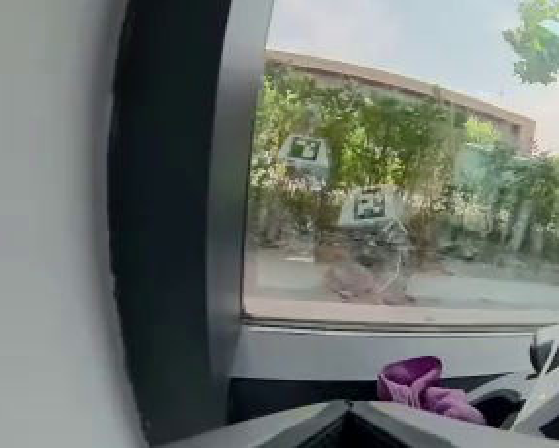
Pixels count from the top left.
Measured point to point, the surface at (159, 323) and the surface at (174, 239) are 41 millimetres apart.
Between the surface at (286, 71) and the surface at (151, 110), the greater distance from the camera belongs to the surface at (286, 71).
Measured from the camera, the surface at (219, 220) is 142 millimetres away.
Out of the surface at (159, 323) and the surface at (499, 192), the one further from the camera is the surface at (499, 192).
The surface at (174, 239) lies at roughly 120 millimetres from the camera.
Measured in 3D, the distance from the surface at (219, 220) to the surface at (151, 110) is 56 millimetres.
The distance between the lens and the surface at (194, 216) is 118 millimetres.
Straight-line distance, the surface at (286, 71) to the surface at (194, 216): 193 millimetres.
